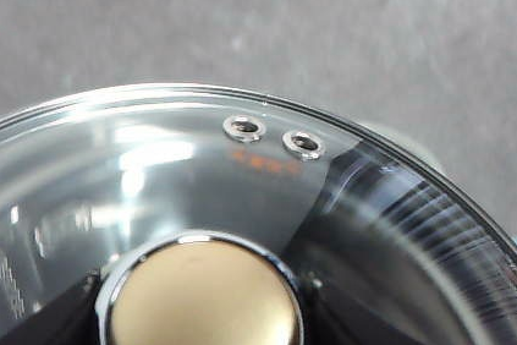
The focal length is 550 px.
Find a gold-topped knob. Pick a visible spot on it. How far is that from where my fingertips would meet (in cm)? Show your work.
Where the fingertips would meet: pixel (202, 285), depth ≈ 13.3 cm
Gold-topped knob: pixel (205, 324), depth ≈ 10.2 cm
Forward = object depth - fingertip depth = 10.2 - 13.3 = -3.1 cm
Right of the fingertips ≈ 0.1 cm
Down from the fingertips ≈ 0.1 cm
Straight-line distance = √(forward² + right² + down²) = √((-3.1)² + 0.1² + 0.1²) = 3.1 cm
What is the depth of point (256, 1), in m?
0.547
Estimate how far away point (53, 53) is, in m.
0.484
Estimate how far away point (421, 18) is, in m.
0.541
